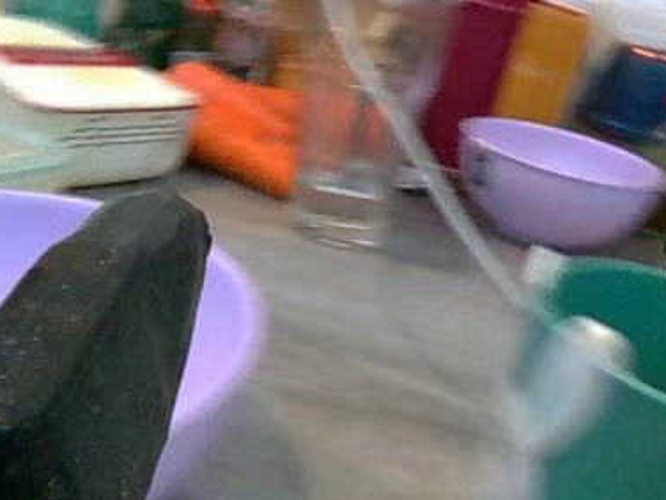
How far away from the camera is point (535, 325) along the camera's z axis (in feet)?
0.579

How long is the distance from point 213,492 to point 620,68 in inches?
18.58

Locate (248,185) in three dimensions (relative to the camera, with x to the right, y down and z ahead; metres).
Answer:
(-0.057, -0.045, 0.499)

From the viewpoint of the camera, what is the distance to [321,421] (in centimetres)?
27.4

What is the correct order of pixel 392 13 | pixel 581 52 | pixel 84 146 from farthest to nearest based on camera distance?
pixel 581 52 → pixel 84 146 → pixel 392 13

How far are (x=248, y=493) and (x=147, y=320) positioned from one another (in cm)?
17.3

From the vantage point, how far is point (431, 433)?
0.276m

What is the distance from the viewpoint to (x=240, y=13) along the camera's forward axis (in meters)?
0.638

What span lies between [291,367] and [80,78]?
25.4 cm

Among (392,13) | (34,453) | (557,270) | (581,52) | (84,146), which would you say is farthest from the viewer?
(581,52)

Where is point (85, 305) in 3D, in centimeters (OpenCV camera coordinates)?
(-2.2, 0.5, 6.8)

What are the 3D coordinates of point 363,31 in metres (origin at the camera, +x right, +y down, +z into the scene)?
(0.016, -0.110, 0.355)

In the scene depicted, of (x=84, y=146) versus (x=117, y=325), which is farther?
(x=84, y=146)

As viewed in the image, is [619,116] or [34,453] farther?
[619,116]

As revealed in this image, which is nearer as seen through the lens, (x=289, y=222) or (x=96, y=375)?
(x=96, y=375)

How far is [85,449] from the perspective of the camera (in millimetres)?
66

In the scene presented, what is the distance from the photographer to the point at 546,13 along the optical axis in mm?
544

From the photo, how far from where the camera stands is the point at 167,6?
624 mm

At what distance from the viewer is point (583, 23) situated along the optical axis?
21.10 inches

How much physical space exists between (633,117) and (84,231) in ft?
1.782

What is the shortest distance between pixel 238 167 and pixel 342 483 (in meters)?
0.293

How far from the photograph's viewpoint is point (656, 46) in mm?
545

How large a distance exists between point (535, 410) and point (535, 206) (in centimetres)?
30.3
